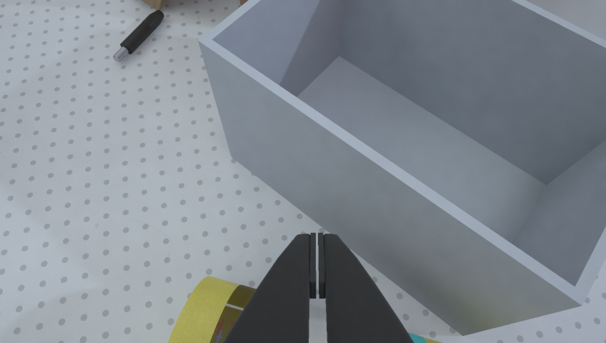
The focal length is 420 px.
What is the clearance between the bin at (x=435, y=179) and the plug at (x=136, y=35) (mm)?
About 108 mm.

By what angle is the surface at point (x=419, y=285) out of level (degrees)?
About 90 degrees.

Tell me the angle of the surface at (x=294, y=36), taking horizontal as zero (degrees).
About 90 degrees.

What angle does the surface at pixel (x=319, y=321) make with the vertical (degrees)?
About 43 degrees.

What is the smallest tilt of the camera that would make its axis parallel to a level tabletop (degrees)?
About 63 degrees.

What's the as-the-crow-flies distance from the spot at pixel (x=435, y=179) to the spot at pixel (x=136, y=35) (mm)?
About 222 mm.

